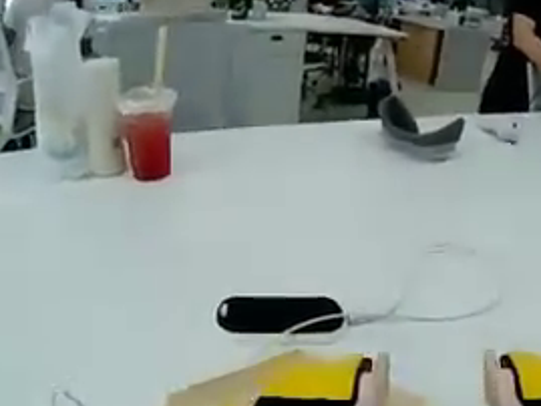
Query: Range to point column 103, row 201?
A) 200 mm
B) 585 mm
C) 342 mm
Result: B) 585 mm
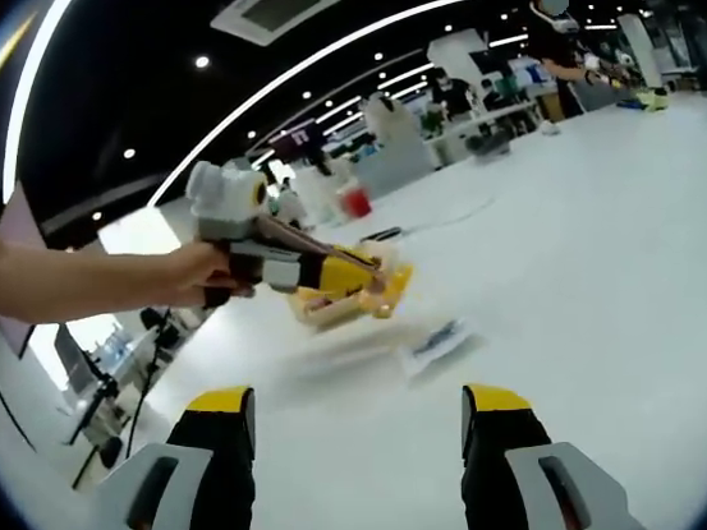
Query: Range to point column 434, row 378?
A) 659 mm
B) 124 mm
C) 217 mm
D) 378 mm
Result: C) 217 mm
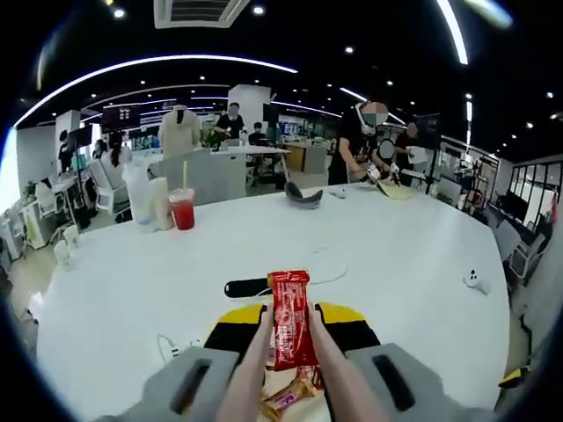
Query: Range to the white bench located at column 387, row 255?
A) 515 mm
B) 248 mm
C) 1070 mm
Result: A) 515 mm
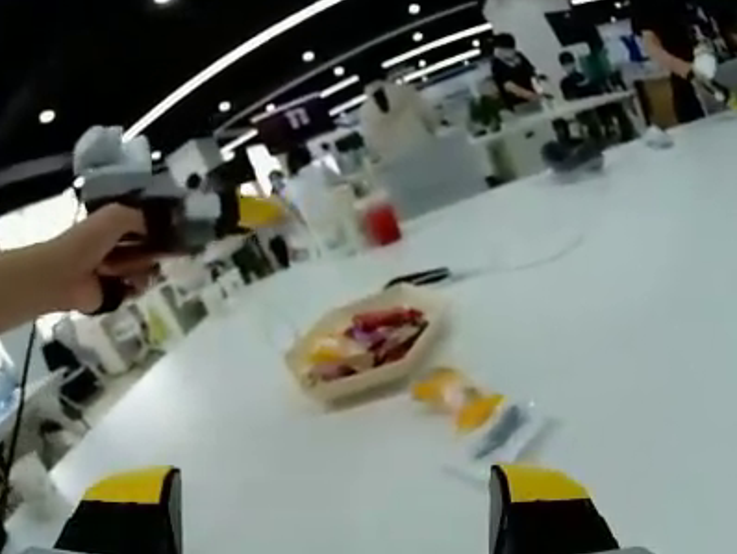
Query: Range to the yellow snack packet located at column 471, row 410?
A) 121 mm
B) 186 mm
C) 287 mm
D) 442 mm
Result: C) 287 mm
